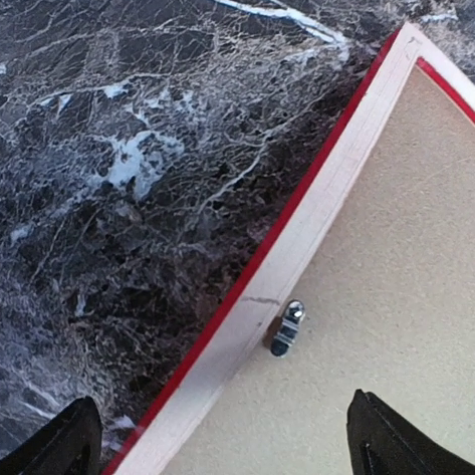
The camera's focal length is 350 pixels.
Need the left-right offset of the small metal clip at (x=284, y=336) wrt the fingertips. Looks like 25 millimeters right.
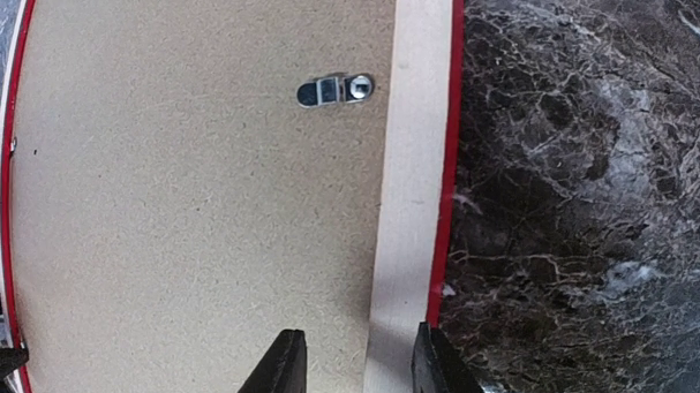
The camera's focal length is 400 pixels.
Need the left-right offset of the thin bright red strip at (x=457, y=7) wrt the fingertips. Looks like 29 millimeters right.
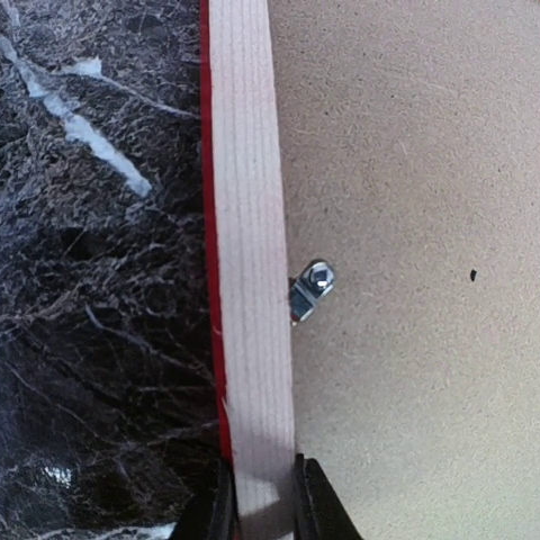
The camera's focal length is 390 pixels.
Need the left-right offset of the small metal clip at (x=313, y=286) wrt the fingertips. Looks like 12 millimeters right.
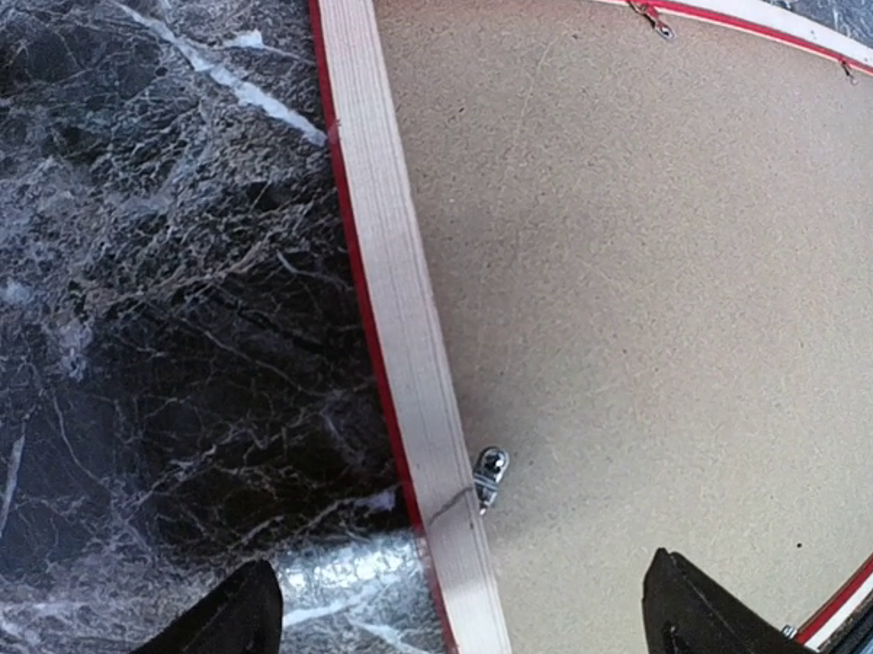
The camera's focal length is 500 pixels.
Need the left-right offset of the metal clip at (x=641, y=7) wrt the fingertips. Looks like 69 millimeters right.
